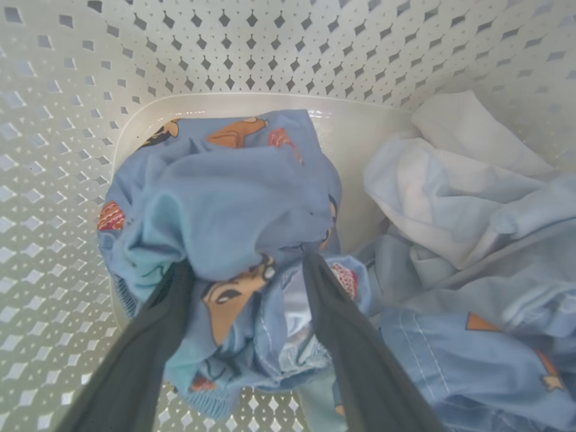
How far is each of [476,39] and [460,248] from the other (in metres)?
0.089

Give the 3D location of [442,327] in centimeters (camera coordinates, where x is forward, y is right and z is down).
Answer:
(11.7, 5.8, 4.2)

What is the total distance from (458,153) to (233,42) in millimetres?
117

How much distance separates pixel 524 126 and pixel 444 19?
0.070m

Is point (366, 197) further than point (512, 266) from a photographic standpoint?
Yes

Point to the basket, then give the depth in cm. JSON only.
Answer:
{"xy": [23, 179], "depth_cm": 10.7}

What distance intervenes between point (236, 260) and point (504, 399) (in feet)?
0.347

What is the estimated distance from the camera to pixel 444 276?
141 millimetres

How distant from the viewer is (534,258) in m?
0.109

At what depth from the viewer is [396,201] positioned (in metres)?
0.149

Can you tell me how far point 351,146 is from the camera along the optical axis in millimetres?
186

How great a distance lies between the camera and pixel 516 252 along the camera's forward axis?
11.5cm

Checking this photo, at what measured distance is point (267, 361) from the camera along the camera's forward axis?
0.101m

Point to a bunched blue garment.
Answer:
(233,198)

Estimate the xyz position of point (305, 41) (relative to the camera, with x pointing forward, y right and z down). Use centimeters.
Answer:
(13.7, 0.9, -8.2)

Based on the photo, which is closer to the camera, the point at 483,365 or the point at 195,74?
the point at 483,365

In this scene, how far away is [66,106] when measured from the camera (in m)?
0.120

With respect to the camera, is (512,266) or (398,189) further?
(398,189)

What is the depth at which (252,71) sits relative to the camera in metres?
0.159
